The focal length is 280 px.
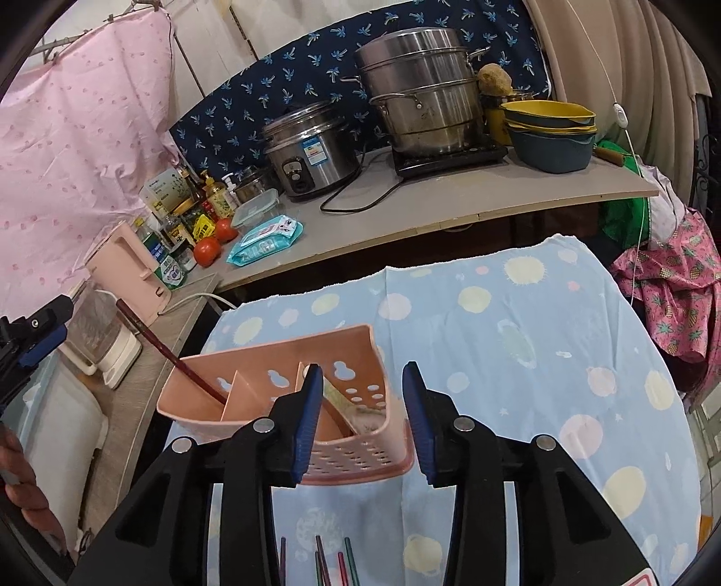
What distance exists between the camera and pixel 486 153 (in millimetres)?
539

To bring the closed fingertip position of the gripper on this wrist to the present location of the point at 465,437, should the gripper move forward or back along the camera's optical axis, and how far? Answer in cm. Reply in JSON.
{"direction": "back", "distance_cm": 5.9}

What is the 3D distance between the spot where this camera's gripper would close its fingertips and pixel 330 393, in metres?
0.09

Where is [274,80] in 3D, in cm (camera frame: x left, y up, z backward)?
(30.4, 76.8, -70.1)

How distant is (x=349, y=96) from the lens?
2.497 ft

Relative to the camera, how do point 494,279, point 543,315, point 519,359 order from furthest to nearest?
1. point 494,279
2. point 543,315
3. point 519,359

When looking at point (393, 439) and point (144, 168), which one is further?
point (144, 168)

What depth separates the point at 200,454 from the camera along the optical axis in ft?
0.22

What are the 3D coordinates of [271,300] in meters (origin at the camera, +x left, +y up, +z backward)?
(0.164, 0.004, -0.486)

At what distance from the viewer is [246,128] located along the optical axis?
847mm

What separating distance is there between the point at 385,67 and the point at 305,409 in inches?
25.64

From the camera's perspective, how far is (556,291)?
299 mm

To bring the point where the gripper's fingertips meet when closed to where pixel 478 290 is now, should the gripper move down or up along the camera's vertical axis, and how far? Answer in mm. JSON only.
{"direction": "up", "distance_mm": 52}

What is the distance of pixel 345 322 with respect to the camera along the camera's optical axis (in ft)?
1.27

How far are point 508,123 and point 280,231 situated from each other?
0.57 meters

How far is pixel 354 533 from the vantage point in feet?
0.62

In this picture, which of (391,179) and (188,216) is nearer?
(391,179)

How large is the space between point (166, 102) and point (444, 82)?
3.577 feet

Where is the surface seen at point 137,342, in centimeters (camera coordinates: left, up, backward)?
(49.5, -8.8, -46.2)

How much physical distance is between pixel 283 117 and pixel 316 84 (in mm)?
275

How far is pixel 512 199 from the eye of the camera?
1.429ft

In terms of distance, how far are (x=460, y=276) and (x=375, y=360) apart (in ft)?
0.78

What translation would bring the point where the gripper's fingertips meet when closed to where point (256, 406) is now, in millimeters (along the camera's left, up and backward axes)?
(94, -55, -92)

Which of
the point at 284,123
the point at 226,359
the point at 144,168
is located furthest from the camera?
the point at 144,168

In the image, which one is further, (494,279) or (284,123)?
(284,123)

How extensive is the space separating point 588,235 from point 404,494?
0.74m

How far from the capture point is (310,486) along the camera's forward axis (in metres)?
0.23
